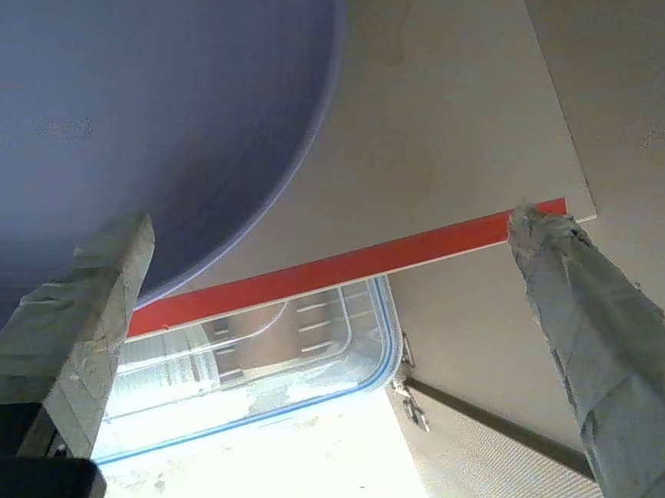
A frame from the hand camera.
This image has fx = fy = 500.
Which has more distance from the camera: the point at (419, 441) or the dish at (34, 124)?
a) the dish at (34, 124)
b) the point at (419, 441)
b

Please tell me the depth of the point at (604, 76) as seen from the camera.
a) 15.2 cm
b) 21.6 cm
a

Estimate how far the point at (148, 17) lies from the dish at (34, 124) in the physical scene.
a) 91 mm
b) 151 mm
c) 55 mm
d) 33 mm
c

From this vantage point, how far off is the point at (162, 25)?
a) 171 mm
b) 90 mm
a

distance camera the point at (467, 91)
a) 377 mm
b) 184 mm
b

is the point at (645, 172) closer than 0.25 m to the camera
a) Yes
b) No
a

